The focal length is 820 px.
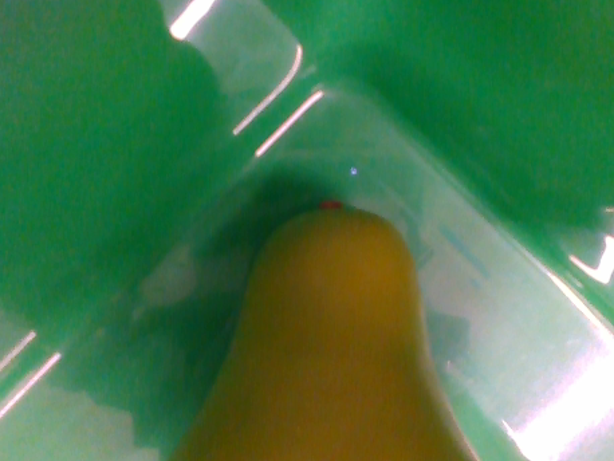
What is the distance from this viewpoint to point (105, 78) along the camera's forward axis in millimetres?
166

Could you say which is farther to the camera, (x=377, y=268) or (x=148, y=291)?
(x=148, y=291)

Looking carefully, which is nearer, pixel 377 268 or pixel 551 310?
pixel 377 268

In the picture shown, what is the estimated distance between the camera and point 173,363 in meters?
0.175

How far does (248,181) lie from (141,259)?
2.7cm

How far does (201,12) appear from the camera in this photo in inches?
6.57

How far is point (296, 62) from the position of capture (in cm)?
16.9

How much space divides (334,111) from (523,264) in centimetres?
5.3

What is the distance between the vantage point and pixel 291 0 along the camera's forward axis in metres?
0.167

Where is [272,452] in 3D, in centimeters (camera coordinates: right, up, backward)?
(-0.5, -3.1, -11.5)

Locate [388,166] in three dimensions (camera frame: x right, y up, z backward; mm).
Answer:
(17, 14, -174)

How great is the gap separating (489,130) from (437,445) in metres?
0.075

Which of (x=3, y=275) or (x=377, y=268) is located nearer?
(x=377, y=268)

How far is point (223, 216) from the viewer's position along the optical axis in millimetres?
172

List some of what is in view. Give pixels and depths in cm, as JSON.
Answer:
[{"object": "yellow pear", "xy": [331, 382], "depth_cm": 12.4}, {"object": "bin floor", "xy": [593, 409], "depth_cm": 18.2}, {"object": "glossy green bin", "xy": [526, 74], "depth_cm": 17.0}]

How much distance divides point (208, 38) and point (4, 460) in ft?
0.318

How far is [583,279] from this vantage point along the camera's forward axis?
6.97 inches

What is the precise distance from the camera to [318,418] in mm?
119
